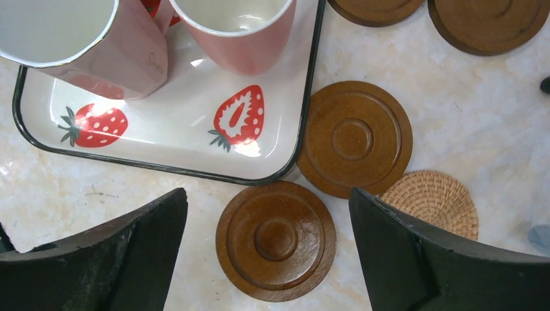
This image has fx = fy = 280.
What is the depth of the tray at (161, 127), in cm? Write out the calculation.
Physical span ≈ 27.0 cm
Opposite edges: (26, 139), (311, 86)
Span in the image = √((311 − 26)² + (139 − 86)²) = 290 px
Distance = focal length × physical span / span in the image = 280 × 27.0 / 290 = 26.1 cm
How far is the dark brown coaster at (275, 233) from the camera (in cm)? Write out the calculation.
Physical span ≈ 11.0 cm
Opposite edges: (217, 254), (335, 230)
Span in the image = √((335 − 217)² + (254 − 230)²) = 120 px
Distance = focal length × physical span / span in the image = 280 × 11.0 / 120 = 25.7 cm
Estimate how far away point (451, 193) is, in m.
0.262
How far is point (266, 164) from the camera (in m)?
0.266
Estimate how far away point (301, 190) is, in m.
0.258
